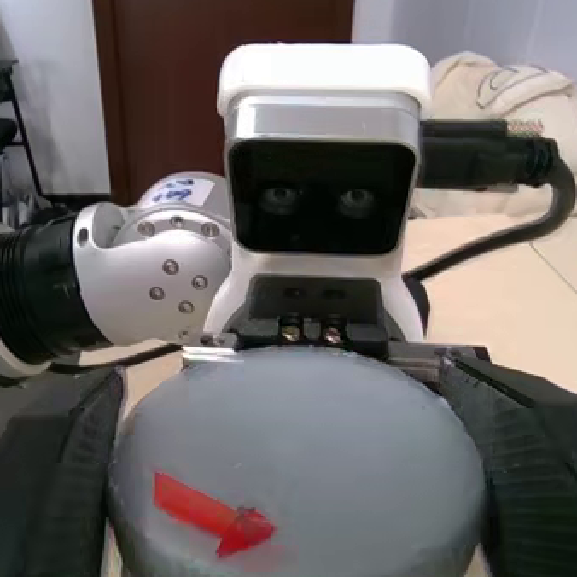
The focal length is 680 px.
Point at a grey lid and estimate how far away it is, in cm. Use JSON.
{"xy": [359, 463], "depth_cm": 8.4}
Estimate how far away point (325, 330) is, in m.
0.159
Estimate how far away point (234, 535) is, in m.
0.074
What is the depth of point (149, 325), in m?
0.262
